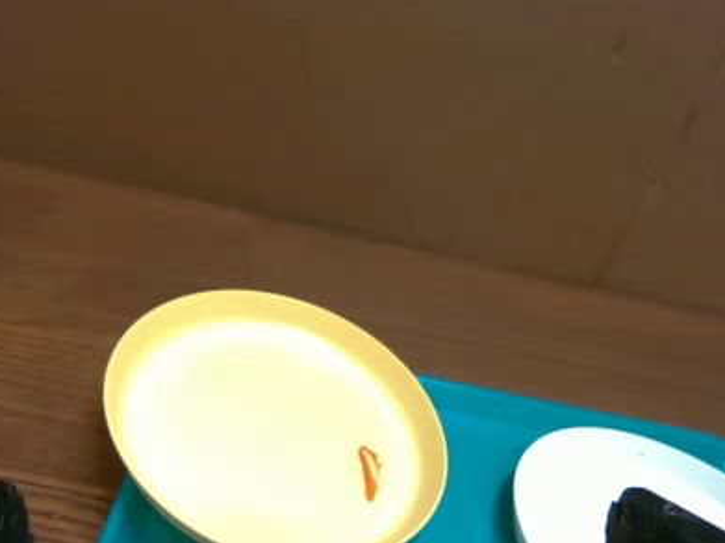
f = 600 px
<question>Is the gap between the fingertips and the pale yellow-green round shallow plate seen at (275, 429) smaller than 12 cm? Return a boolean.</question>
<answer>False</answer>
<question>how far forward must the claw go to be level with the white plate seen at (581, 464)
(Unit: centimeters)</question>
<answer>Around 21 cm</answer>
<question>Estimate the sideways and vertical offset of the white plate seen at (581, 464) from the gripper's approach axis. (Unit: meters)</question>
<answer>Right by 0.16 m, down by 0.17 m</answer>
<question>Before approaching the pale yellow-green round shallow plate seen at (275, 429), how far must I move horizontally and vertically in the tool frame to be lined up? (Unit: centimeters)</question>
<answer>Left by 2 cm, down by 14 cm</answer>
